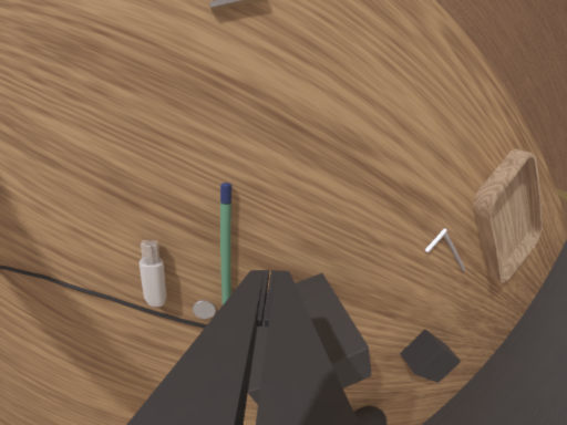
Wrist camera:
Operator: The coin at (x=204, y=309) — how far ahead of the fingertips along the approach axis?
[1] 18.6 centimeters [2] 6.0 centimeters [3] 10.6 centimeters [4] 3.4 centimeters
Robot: [2]
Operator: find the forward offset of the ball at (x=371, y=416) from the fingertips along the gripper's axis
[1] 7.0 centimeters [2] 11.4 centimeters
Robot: [1]
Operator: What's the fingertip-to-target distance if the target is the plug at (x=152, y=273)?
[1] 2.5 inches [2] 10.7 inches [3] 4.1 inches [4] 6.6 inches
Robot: [3]
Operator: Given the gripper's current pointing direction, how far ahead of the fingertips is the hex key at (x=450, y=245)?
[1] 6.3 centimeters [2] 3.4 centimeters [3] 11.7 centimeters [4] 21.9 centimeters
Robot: [3]
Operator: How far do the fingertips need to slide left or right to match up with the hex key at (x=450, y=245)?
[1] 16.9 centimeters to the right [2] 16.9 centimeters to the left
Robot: [1]
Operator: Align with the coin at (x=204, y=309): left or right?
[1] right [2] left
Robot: [2]
